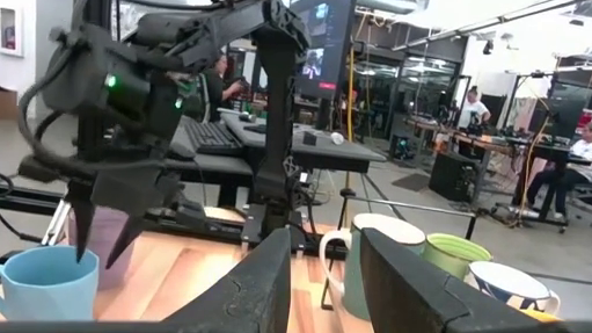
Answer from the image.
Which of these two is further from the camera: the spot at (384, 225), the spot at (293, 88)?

The spot at (293, 88)

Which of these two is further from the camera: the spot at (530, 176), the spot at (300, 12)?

The spot at (530, 176)

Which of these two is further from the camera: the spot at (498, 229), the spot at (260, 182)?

The spot at (498, 229)

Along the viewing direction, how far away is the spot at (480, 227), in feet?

11.8 feet

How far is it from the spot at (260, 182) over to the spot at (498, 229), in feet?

12.0 feet

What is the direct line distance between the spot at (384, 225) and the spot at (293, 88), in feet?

1.0 feet

